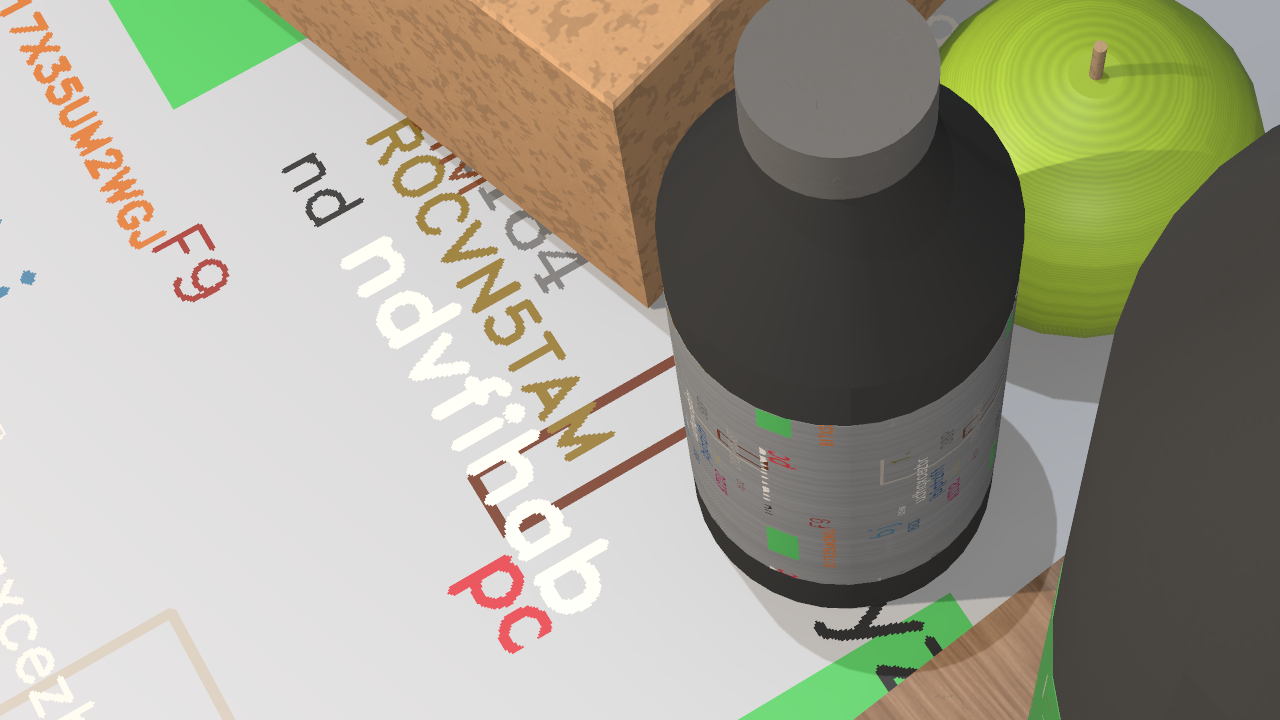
Q1. Can you tell how far the bottle at [841, 303] is from the camera?
A1. About 397 millimetres.

Q2. Determine the distance from the spot at [1108, 216] to the spot at [1018, 577].
A2. approx 78 millimetres

Q3. Which one's nearer, the spot at [703, 130] or the spot at [177, 204]?
A3. The spot at [703, 130] is closer to the camera.

